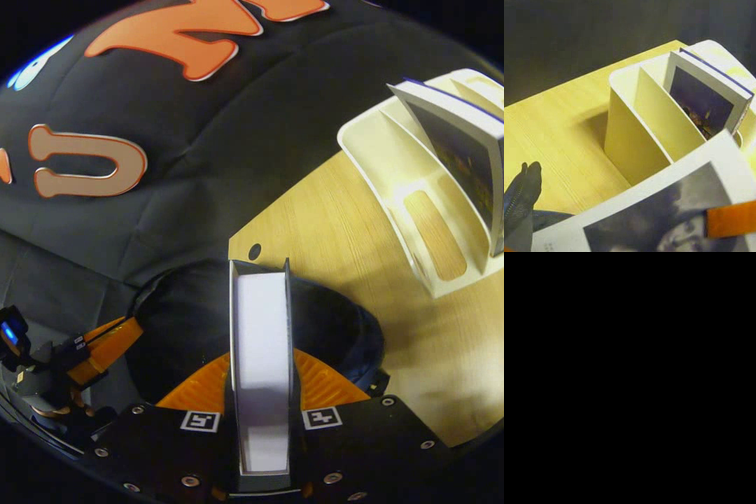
Does the bookshelf seen at (638, 117) fall at a range of less than 30 cm from the camera? Answer yes or no.
no
Calculate the distance from the wooden table seen at (509, 144) to the bookshelf seen at (638, 117). In centimetres, please.
31.3 cm
Roughly how far is pixel (628, 139) from pixel (547, 25) in the actual scene in centimetres?
31.5 cm
I'm wondering how far pixel (699, 100) is from pixel (592, 60). In centimetres, please.
39.2 cm
What depth does the camera see the wooden table seen at (509, 144) at in centimetres?
58.5 cm
distance from camera to pixel (547, 25) in centimetres?
54.5 cm
Are the camera and pixel (699, 100) separated by more than 80 cm? Answer yes or no.
no
How far off is pixel (530, 71) from whoever took this picture in centimetres?
62.3 cm
